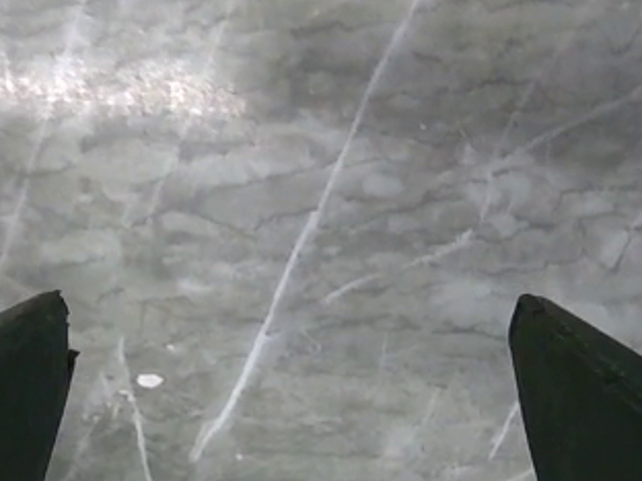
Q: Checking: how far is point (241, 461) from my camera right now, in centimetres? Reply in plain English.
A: The estimated depth of point (241, 461) from the camera is 26.0 cm.
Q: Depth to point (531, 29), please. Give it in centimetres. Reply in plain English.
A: The estimated depth of point (531, 29) from the camera is 18.5 cm.
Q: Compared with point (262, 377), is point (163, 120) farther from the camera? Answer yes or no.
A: No
